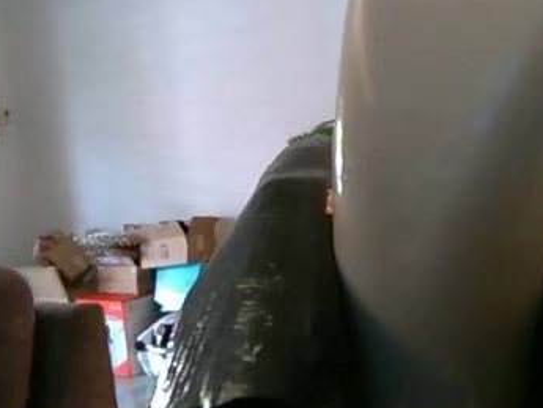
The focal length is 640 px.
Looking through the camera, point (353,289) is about 2.5 inches away.
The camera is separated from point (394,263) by 2.3 inches.
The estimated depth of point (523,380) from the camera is 2.5 inches.
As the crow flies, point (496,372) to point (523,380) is 0.2 inches.
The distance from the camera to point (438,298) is 2.3 inches.
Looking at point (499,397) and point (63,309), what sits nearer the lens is point (499,397).
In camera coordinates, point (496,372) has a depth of 2.4 inches.
